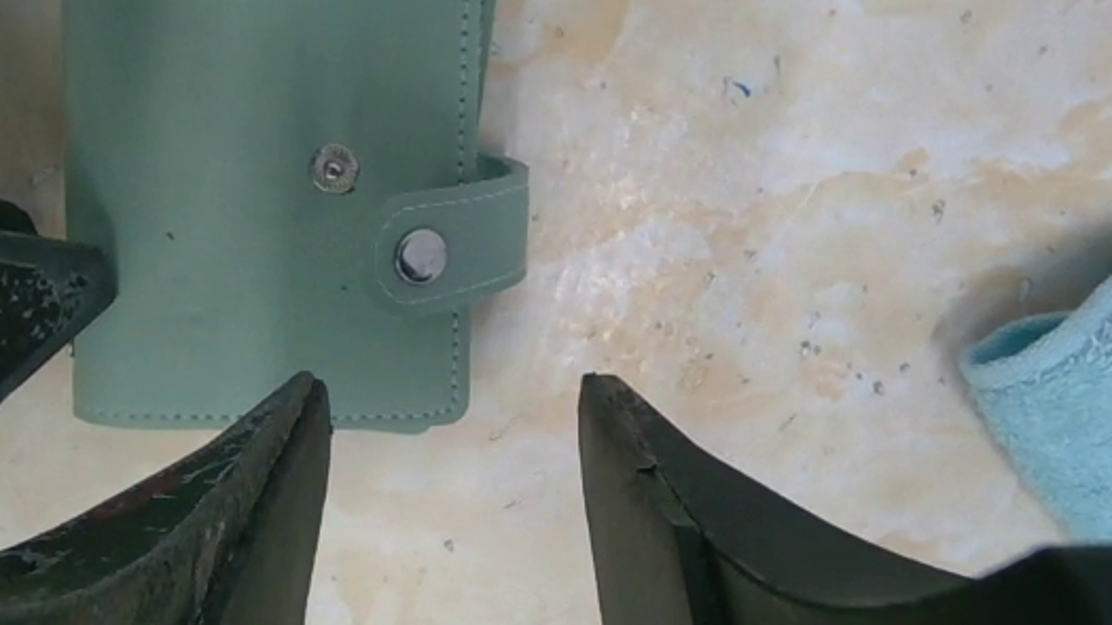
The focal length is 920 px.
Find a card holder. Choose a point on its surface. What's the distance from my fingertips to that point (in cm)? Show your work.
Where the fingertips would meet: at (457, 389), depth ≈ 14.9 cm
Card holder: at (297, 204), depth ≈ 17.0 cm
Forward = object depth - fingertip depth = 17.0 - 14.9 = 2.1 cm
Right of the fingertips ≈ -3.0 cm
Down from the fingertips ≈ -3.1 cm
Distance = √(forward² + right² + down²) = √(2.1² + (-3.0)² + (-3.1)²) = 4.8 cm
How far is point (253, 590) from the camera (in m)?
0.10
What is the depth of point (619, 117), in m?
0.19
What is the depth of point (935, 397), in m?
0.21
